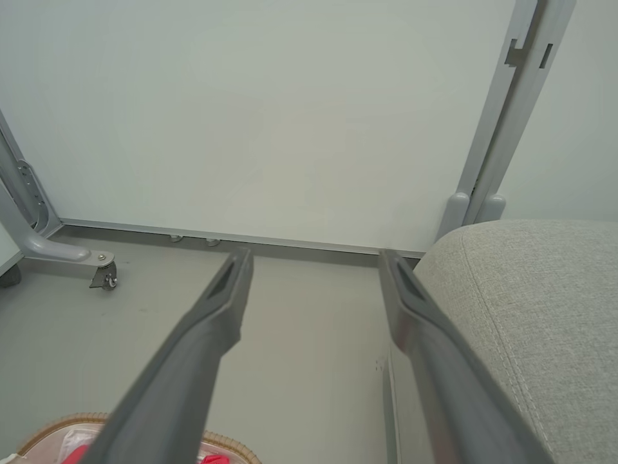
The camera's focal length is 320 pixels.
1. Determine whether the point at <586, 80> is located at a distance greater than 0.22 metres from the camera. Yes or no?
yes
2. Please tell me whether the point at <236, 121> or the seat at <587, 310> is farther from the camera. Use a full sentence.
Of the point at <236, 121> and the seat at <587, 310>, the one farther from the camera is the point at <236, 121>.
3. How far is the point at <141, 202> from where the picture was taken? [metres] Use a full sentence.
From where the picture was taken, the point at <141, 202> is about 0.689 metres away.
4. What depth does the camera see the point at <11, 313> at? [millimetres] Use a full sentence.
Looking through the camera, the point at <11, 313> is about 610 millimetres away.
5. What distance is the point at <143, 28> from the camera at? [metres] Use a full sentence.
The range from the camera to the point at <143, 28> is 0.480 metres.
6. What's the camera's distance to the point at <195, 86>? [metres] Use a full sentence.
The point at <195, 86> lies at roughly 0.528 metres from the camera.
